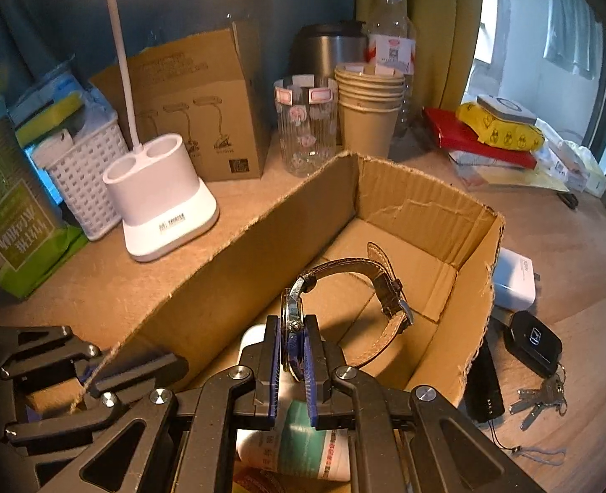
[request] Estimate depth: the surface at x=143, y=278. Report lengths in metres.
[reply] 0.203
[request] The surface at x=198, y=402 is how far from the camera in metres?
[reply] 0.062
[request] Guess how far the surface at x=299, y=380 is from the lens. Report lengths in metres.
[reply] 0.118
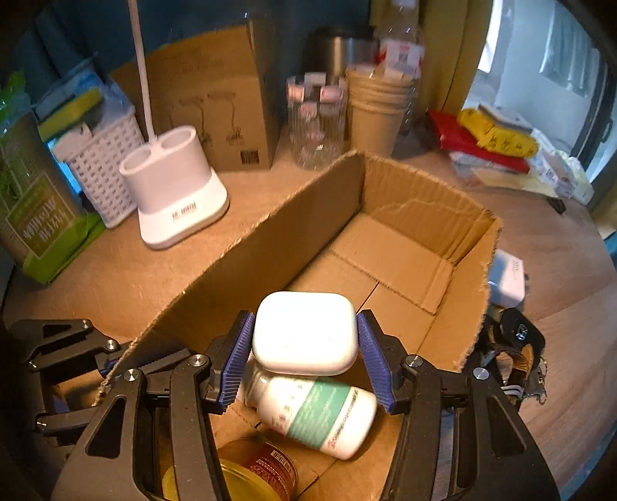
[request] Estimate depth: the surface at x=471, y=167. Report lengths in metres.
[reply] 0.270
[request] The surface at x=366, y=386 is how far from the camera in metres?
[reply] 0.136
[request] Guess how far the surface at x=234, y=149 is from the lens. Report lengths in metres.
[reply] 0.247
